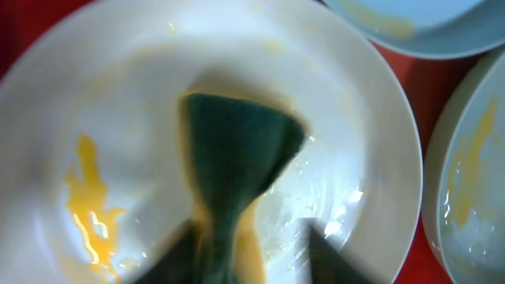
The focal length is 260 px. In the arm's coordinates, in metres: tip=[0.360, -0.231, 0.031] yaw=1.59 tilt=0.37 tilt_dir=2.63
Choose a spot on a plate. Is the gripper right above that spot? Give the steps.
Plate: pixel (93, 87)
Spot straight below the gripper: (237, 200)
Gap right in the image: about -0.062 m
Gap up in the image: about 0.054 m
Image right, in the arm's axes = (cos(yaw), sin(yaw)) = (cos(1.59), sin(1.59)) = (-0.019, 1.000)
Image up, in the arm's axes = (-sin(yaw), cos(yaw)) = (-1.000, -0.019)
Move = gap right * image right + gap up * image up = -0.062 * (-0.019, 1.000) + 0.054 * (-1.000, -0.019) = (-0.053, -0.063) m
Goal = tip + move = (0.360, -0.231) + (-0.053, -0.063) = (0.307, -0.294) m
Distance to move = sqrt((-0.053)^2 + (-0.063)^2) = 0.082 m
Lined up (within 0.02 m)? 0.082 >= 0.02, so no
